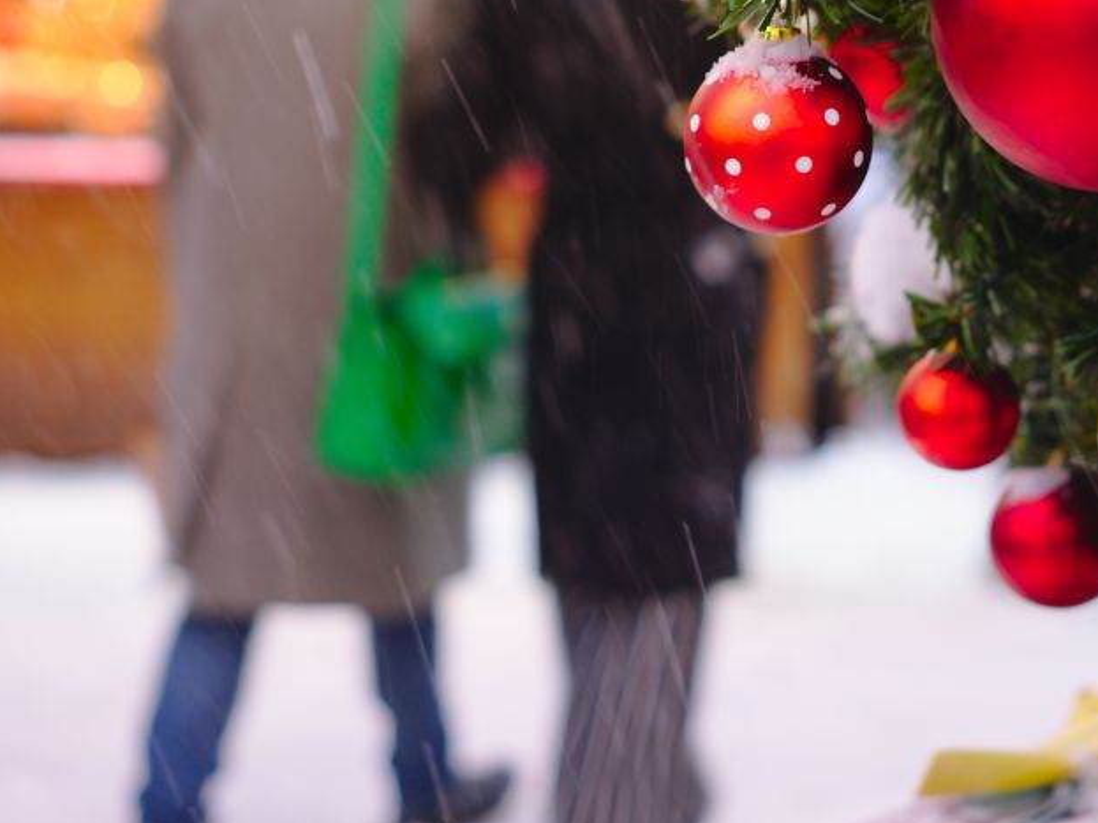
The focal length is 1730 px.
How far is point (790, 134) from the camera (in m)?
0.987
